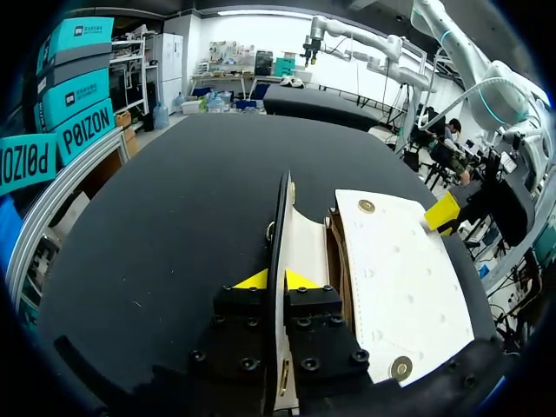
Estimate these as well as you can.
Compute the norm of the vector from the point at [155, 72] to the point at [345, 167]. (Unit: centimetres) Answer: 412.6 cm
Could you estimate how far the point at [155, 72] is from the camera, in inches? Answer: 89.8 in
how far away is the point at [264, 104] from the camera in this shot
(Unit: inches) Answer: 35.3 in
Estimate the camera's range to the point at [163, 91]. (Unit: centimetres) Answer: 270.4 cm
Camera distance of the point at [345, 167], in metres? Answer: 0.356 m
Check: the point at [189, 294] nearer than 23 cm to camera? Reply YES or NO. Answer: YES
